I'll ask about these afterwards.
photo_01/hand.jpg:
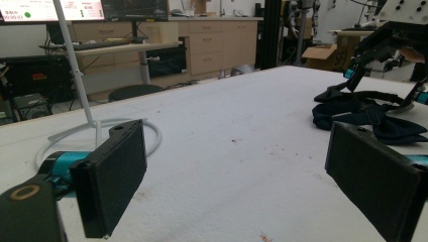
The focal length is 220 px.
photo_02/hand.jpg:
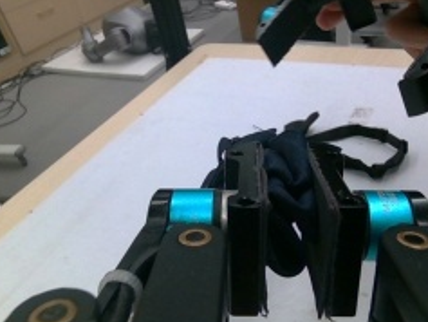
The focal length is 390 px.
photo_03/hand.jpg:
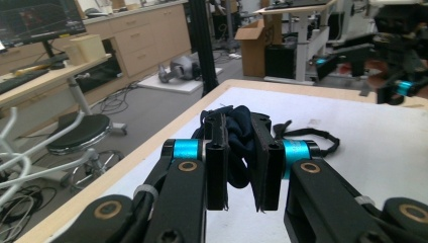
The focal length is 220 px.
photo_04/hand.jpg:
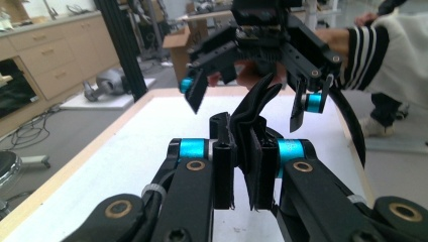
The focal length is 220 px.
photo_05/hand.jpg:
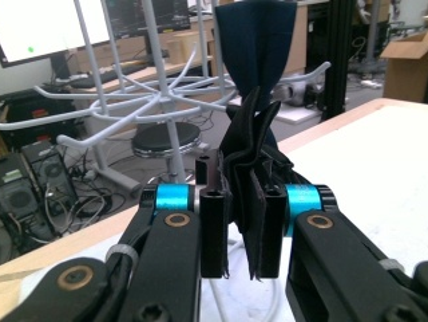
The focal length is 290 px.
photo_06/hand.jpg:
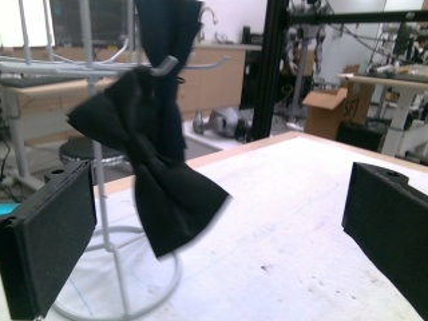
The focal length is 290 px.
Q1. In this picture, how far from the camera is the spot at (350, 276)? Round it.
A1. 0.3 metres

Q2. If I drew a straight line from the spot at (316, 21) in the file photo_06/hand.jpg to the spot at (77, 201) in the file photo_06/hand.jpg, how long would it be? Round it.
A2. 1.5 metres

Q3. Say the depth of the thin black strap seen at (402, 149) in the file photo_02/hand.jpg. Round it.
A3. 0.4 metres

